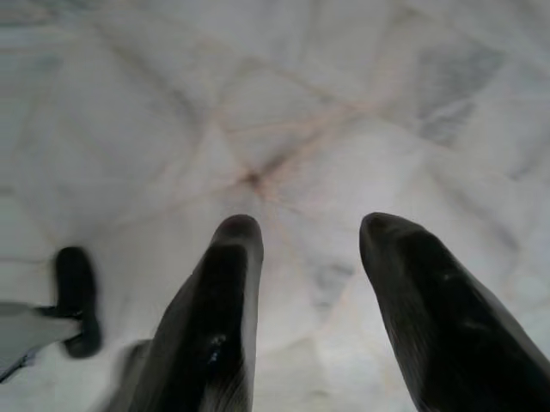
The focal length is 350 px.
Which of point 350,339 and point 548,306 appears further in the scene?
point 548,306

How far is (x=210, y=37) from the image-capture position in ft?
2.41

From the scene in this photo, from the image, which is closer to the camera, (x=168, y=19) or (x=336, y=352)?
(x=336, y=352)

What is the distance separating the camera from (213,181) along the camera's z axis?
636mm

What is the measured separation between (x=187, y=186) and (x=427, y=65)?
590mm

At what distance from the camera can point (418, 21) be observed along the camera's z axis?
78.7cm

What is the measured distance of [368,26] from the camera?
0.78m

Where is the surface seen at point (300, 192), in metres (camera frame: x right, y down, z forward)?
(0.045, -0.017, 0.645)

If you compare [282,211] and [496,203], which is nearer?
[282,211]

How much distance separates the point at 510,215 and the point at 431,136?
0.25 meters

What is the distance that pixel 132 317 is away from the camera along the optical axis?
23.72 inches

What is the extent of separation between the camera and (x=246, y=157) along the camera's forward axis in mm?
645

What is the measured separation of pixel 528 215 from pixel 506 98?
26.7 cm

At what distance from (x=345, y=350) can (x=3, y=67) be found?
0.95 metres

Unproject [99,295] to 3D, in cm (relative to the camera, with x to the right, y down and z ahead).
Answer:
(-31.0, 16.5, 60.4)

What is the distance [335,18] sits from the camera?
0.77 metres

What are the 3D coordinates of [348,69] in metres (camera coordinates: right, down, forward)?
(0.155, -0.282, 0.737)

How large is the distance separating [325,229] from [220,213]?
19.5cm

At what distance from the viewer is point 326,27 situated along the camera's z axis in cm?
76.2

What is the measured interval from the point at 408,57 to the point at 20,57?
880 mm

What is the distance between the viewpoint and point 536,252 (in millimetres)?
743
